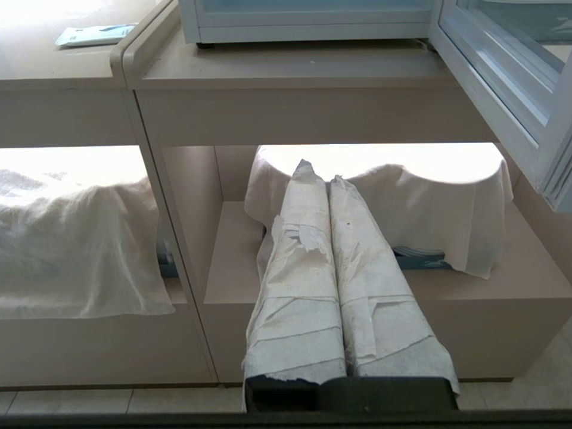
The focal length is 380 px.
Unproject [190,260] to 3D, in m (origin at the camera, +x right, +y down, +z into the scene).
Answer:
(-0.182, 0.088, 0.747)

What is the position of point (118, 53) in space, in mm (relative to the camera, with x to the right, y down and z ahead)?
(-209, -201, 484)

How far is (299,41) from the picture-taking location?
581 millimetres

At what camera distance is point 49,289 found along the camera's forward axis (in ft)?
2.776

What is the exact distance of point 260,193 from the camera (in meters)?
0.846

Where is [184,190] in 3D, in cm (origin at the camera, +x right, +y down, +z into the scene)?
(-18.4, -4.4, 70.5)

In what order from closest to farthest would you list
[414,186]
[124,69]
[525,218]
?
[124,69] → [414,186] → [525,218]

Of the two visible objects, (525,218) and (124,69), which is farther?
(525,218)

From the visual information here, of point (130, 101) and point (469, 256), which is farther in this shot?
point (469, 256)

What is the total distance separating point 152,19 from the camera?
598mm

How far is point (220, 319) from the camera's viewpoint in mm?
870

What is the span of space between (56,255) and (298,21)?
0.682 m

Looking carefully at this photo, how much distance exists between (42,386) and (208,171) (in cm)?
78.9

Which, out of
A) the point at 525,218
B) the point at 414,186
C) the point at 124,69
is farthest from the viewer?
the point at 525,218

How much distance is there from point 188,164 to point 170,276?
11.01 inches

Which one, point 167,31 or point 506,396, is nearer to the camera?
point 167,31

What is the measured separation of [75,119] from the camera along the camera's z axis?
53.9 cm

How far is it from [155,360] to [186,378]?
11.5 centimetres

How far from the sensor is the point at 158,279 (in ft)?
2.770

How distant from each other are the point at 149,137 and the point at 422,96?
387 millimetres

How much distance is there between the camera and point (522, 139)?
0.930 ft

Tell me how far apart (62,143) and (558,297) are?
1.007m

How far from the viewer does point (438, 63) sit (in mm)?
522
